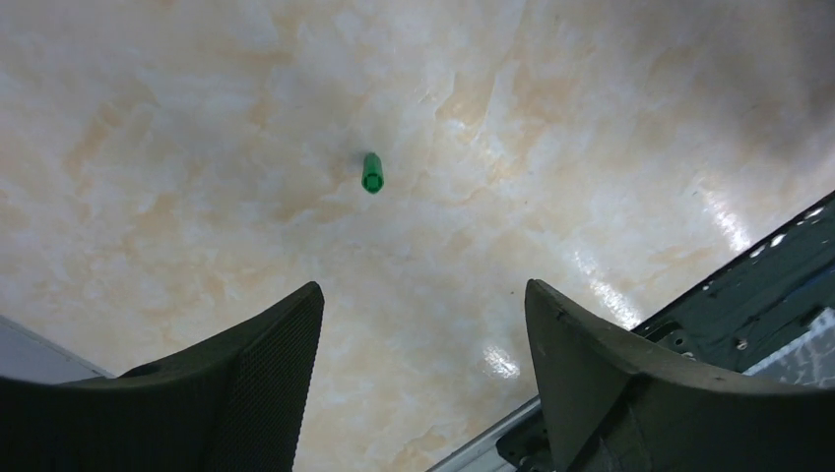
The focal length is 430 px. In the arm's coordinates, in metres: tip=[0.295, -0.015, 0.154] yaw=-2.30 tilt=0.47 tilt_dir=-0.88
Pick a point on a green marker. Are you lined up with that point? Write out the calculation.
Green marker: pixel (372, 166)
Going straight down, the gripper lands at: (407, 180)
Gap right in the image ≈ -0.021 m
Gap up in the image ≈ 0.016 m
Image right, in the arm's axes = (cos(yaw), sin(yaw)) = (cos(-2.30), sin(-2.30)) = (-0.666, -0.746)
Image up, in the arm's axes = (-sin(yaw), cos(yaw)) = (0.746, -0.666)
Move = gap right × image right + gap up × image up = -0.021 × (-0.666, -0.746) + 0.016 × (0.746, -0.666) = (0.026, 0.005) m
Target = tip + move = (0.295, -0.015) + (0.026, 0.005) = (0.321, -0.010) m
Distance to move = √(0.026² + 0.005²) = 0.026 m
Lined up (within 0.02 m)? 0.026 ≥ 0.02, so no
